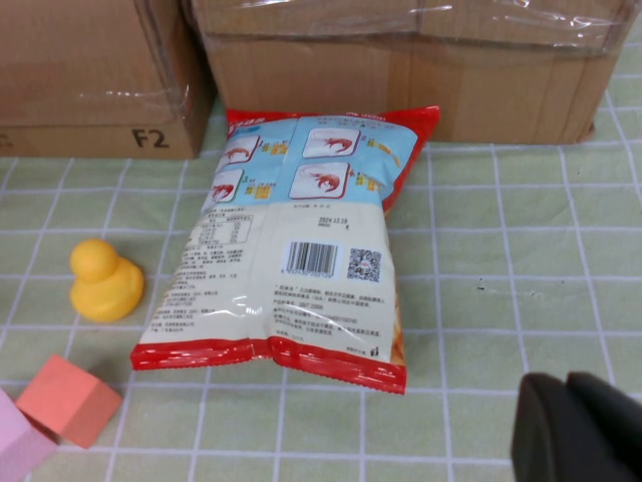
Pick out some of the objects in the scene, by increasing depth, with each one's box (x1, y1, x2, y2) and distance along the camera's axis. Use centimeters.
pink block: [16, 355, 122, 449]; 33.7 cm
snack bag: [131, 107, 438, 394]; 34.7 cm
yellow rubber duck: [70, 239, 144, 323]; 39.5 cm
cardboard box: [194, 0, 637, 144]; 40.8 cm
cardboard box: [0, 0, 213, 159]; 42.3 cm

